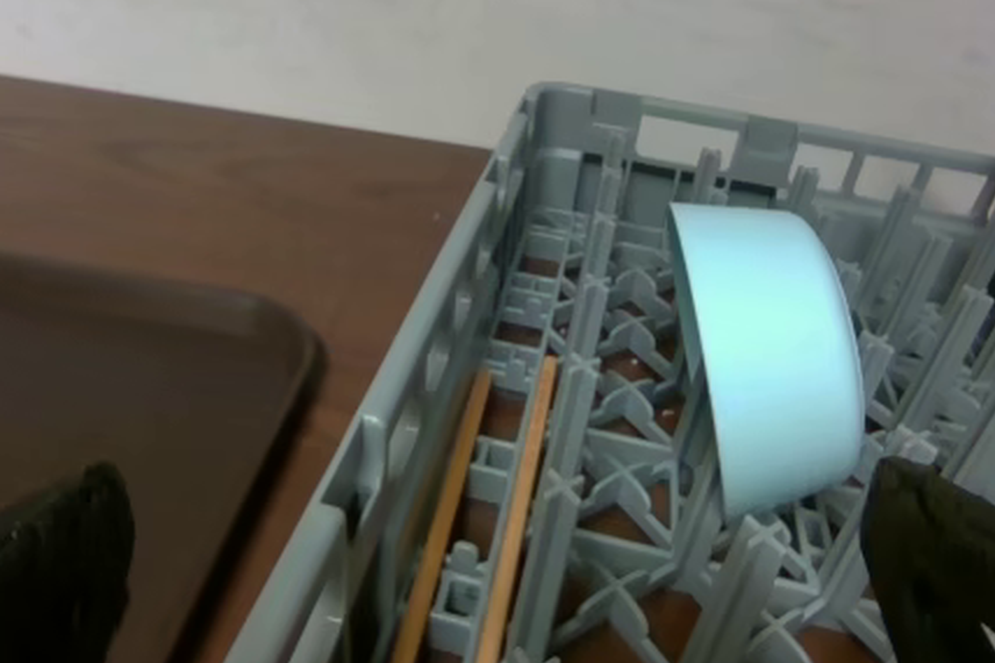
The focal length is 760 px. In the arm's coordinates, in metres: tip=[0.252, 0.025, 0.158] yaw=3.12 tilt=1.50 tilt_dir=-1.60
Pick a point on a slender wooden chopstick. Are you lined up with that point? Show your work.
Slender wooden chopstick: pixel (419, 608)
Where the gripper would land if it went straight down: below the picture
Error right in the picture ≈ -0.009 m
Error up in the picture ≈ 0.091 m
Picture right, in the arm's axes = (cos(yaw), sin(yaw)) = (cos(3.12), sin(3.12)) = (-1.000, 0.022)
Picture up, in the arm's axes = (-sin(yaw), cos(yaw)) = (-0.022, -1.000)
Move = error right × picture right + error up × picture up = -0.009 × (-1.000, 0.022) + 0.091 × (-0.022, -1.000) = (0.007, -0.091) m
New position = tip + move = (0.252, 0.025) + (0.007, -0.091) = (0.259, -0.066) m
Length of the move = √(0.007² + (-0.091)²) = 0.091 m
Lined up (within 0.02 m)? 0.091 ≥ 0.02, so no
